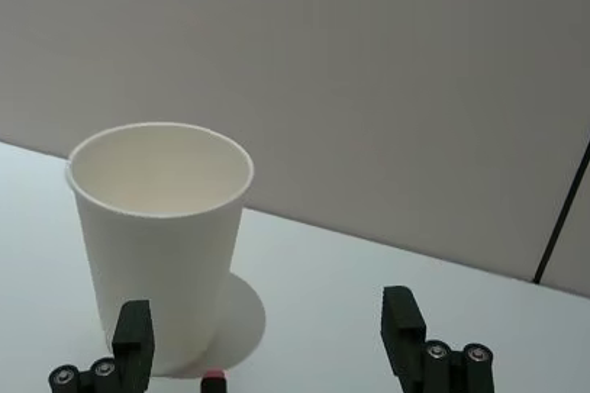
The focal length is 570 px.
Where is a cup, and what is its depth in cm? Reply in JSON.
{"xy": [163, 234], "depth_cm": 23.4}
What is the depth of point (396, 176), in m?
0.377
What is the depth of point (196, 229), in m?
0.240
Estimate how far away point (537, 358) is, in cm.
31.5
